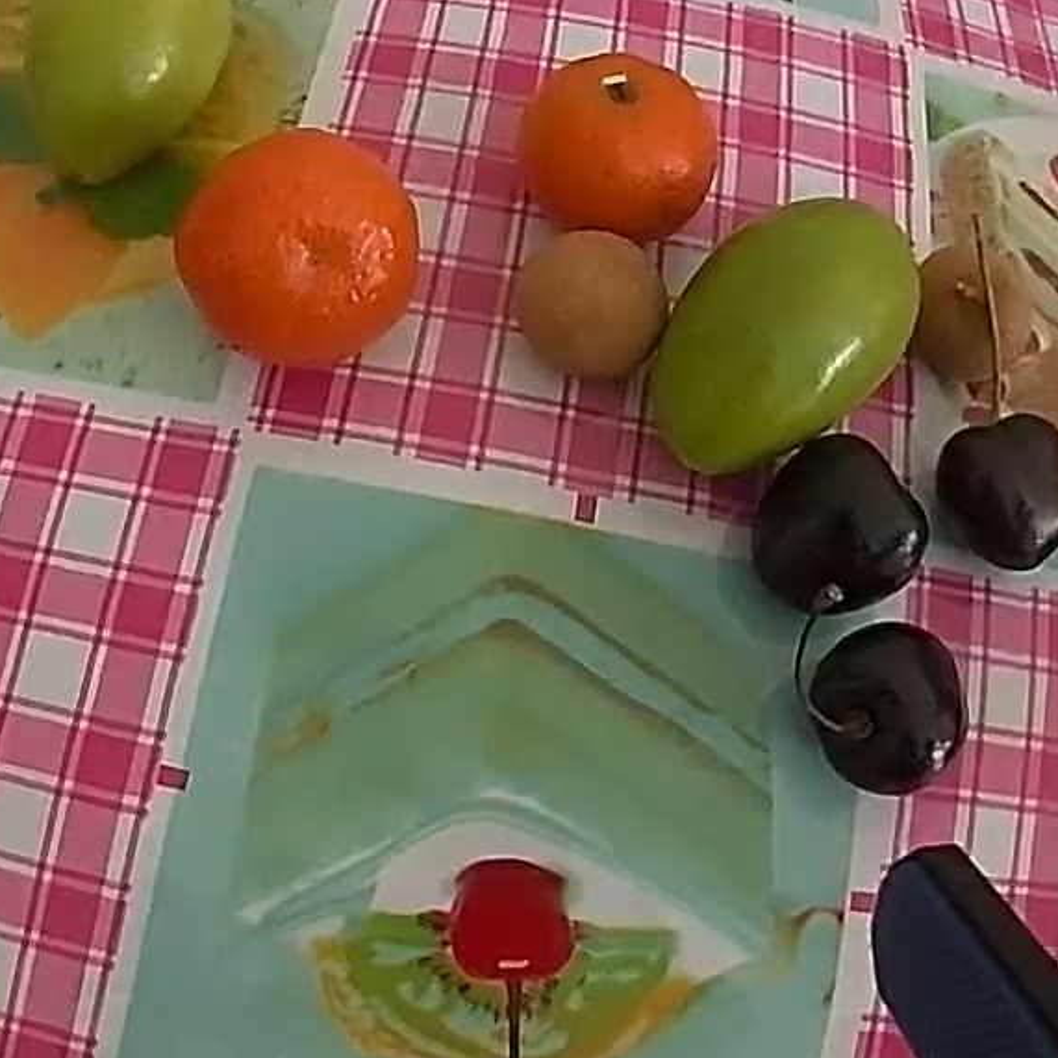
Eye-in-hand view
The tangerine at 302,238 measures 3.9cm across.
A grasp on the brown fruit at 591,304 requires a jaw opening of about 2.5cm.
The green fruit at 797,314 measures 3.4cm across.
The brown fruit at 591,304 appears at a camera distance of 18.3cm.
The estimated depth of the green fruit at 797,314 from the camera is 17.0cm.
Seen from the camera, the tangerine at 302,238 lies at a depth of 17.3cm.
